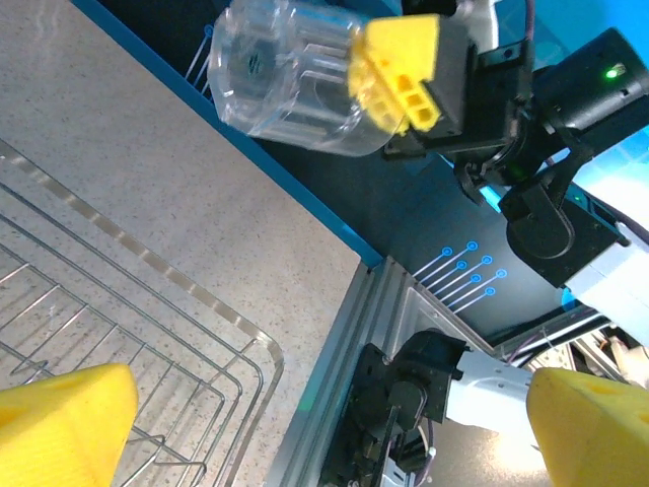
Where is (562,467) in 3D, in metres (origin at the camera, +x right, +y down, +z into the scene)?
(0.049, 0.046, 0.080)

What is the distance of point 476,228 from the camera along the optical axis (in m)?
0.651

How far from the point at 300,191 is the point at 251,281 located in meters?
0.242

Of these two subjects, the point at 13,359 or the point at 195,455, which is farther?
the point at 195,455

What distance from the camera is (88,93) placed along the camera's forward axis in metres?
0.515

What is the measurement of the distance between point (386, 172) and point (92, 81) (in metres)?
0.448

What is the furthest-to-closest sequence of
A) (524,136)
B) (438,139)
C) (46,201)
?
(46,201) → (524,136) → (438,139)

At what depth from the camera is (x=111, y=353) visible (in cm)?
35.3

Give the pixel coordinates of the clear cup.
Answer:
(289, 82)

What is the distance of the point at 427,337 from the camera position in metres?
0.429

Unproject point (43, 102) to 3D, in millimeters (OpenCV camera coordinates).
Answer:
(-333, -166, 462)

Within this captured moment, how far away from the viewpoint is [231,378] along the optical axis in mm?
401

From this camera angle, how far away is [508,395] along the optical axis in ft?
1.171

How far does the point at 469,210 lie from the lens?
63.9 centimetres

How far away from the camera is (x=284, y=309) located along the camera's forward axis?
0.506m

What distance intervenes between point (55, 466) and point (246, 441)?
347mm

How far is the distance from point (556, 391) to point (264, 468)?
364 mm

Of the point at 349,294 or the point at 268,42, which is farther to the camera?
the point at 349,294
